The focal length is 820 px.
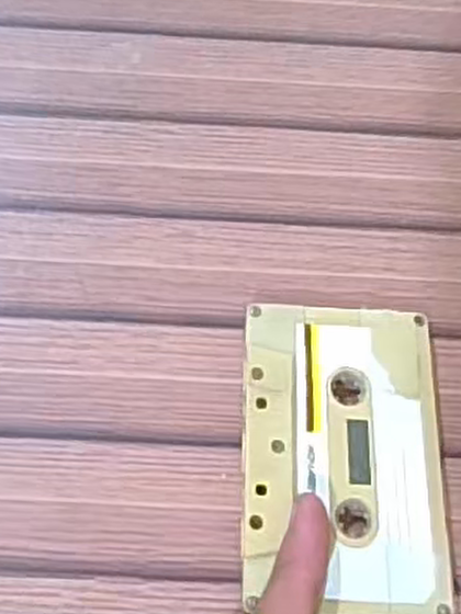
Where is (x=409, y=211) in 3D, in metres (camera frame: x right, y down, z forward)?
(0.069, -0.037, 0.317)

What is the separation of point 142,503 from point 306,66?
188 mm

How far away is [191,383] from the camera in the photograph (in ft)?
0.937

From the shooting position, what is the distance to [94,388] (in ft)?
0.925

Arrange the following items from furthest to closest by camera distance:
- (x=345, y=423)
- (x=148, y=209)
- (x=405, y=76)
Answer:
(x=405, y=76) > (x=148, y=209) > (x=345, y=423)

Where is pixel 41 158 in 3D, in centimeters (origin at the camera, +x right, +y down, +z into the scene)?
(-7.3, -5.8, 31.2)

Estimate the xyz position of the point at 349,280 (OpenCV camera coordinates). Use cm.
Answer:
(4.4, -1.0, 30.3)

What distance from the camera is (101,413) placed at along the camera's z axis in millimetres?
280

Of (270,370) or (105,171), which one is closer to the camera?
(270,370)

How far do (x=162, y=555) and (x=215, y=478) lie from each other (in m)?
0.029

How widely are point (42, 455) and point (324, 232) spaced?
0.130 m

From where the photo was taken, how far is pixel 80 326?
11.36 inches

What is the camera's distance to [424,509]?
0.871ft

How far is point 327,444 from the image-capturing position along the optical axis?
0.271 meters

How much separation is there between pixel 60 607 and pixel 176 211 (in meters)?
0.143

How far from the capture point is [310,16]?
351 mm

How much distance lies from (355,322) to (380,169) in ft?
0.232

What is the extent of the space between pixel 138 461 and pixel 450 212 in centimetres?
15.1

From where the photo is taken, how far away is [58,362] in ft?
0.930

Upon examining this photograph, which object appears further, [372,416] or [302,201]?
[302,201]

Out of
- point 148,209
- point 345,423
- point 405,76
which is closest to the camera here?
point 345,423

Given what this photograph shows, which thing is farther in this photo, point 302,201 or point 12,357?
point 302,201

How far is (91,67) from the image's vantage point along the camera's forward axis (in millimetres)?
332
